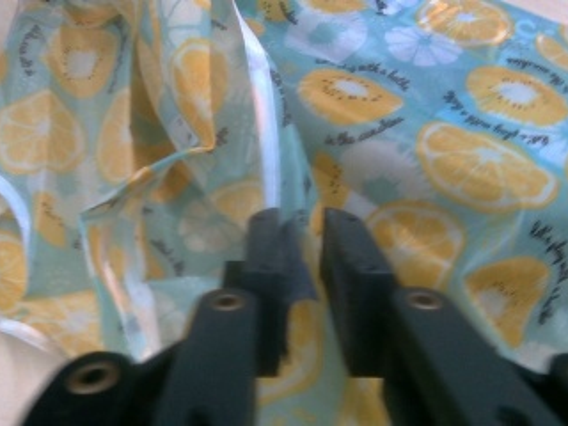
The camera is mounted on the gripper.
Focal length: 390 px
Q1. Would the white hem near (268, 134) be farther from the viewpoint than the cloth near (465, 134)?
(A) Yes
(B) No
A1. B

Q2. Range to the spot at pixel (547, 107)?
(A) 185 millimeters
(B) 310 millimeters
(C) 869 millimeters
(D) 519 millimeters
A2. A

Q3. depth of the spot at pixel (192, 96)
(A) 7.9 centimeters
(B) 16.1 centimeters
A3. B

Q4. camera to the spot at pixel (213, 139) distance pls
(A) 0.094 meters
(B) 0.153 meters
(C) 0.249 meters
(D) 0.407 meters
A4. B

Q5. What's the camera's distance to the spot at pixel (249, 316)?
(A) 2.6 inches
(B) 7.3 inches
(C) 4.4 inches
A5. A

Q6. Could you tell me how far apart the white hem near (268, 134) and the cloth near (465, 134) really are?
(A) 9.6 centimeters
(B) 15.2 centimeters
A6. A

